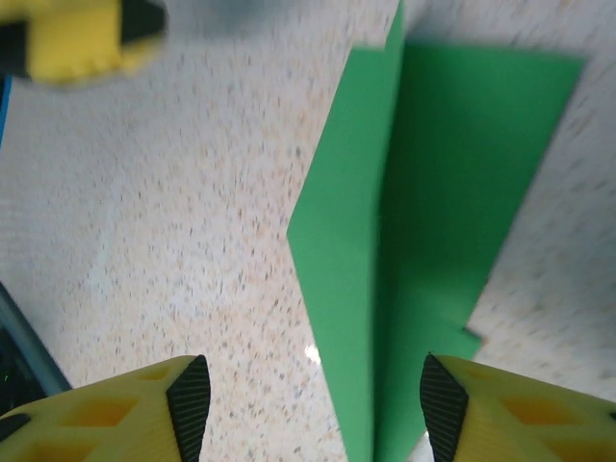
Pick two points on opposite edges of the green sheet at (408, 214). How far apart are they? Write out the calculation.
Physical span: about 16.7 cm
Edge pixels: (336, 412), (470, 48)
Span in the image = sqrt((470 - 336)^2 + (412 - 48)^2) = 388 px
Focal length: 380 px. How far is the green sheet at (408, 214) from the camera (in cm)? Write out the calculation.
Distance = focal length * physical span / span in the image = 380 * 16.7 / 388 = 16.4 cm
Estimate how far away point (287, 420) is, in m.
0.19
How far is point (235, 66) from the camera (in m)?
0.23
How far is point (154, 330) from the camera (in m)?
0.27
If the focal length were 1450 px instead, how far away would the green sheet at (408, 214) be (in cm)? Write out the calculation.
Distance = focal length * physical span / span in the image = 1450 * 16.7 / 388 = 62.4 cm
